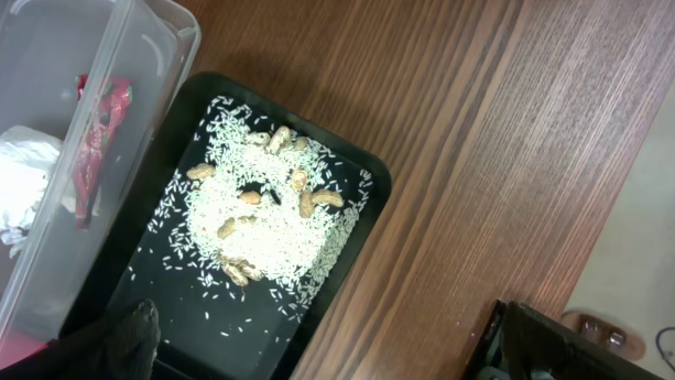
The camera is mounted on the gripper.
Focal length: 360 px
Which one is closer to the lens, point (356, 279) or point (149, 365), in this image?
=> Point (149, 365)
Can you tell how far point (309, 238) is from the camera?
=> 13 in
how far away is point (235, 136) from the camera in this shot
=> 12 in
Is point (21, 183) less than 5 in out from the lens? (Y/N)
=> N
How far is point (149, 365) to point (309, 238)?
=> 9 in
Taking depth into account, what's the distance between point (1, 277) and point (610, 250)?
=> 51 in
